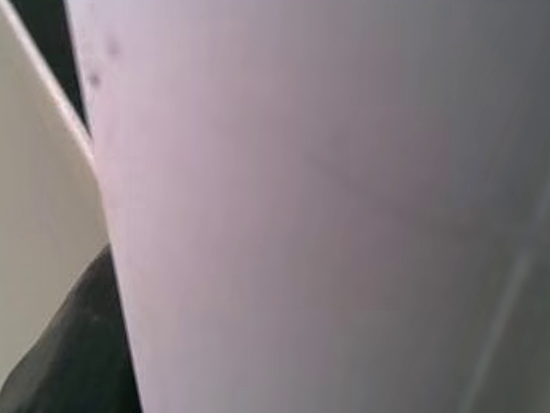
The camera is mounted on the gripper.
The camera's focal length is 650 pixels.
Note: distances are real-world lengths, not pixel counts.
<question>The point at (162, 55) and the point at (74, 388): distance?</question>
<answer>~0.034m</answer>
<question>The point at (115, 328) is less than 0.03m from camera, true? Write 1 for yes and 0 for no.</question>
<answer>0</answer>
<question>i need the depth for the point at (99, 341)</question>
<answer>The point at (99, 341) sits about 0.064m away.</answer>
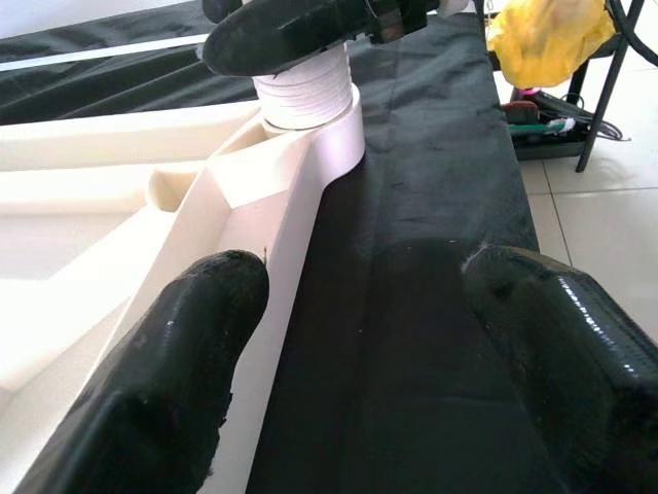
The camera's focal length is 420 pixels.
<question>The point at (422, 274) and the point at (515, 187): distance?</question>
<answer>~0.075m</answer>
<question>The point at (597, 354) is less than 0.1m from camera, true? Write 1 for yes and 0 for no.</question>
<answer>1</answer>
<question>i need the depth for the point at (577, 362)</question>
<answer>The point at (577, 362) sits about 0.063m away.</answer>
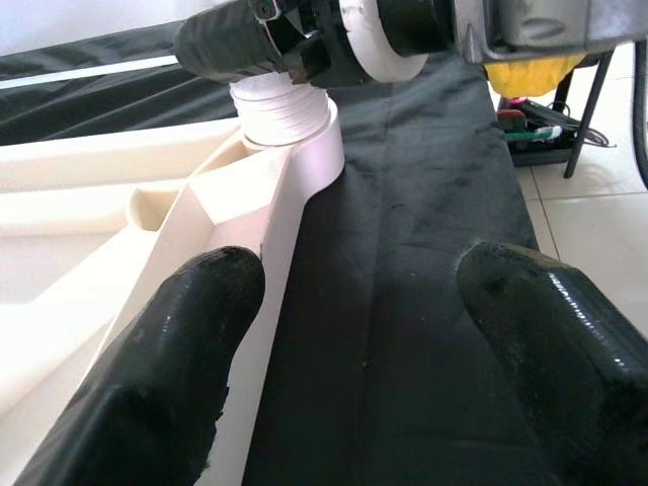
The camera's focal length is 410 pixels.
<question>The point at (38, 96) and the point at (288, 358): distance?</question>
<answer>~0.427m</answer>
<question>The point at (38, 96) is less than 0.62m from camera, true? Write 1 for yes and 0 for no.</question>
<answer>1</answer>
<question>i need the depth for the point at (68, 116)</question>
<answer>The point at (68, 116) sits about 0.381m away.</answer>
